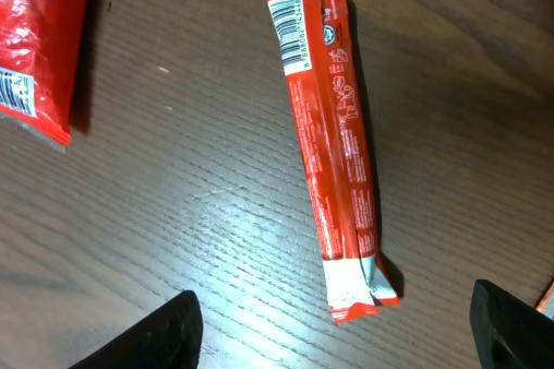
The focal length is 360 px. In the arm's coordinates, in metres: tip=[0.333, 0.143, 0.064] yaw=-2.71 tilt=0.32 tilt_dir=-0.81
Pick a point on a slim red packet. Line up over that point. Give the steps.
Slim red packet: pixel (310, 13)
Spot straight below the gripper: (343, 248)
Gap right in the image ≈ -0.014 m
Gap up in the image ≈ 0.099 m
Image right, in the arm's axes = (cos(yaw), sin(yaw)) = (cos(-2.71), sin(-2.71)) = (-0.908, -0.418)
Image up, in the arm's axes = (-sin(yaw), cos(yaw)) = (0.418, -0.908)
Move = gap right * image right + gap up * image up = -0.014 * (-0.908, -0.418) + 0.099 * (0.418, -0.908) = (0.054, -0.084) m
Target = tip + move = (0.333, 0.143) + (0.054, -0.084) = (0.387, 0.059) m
Distance to move = sqrt(0.054^2 + (-0.084)^2) = 0.100 m
Already lined up (within 0.02 m)? 0.100 >= 0.02, so no
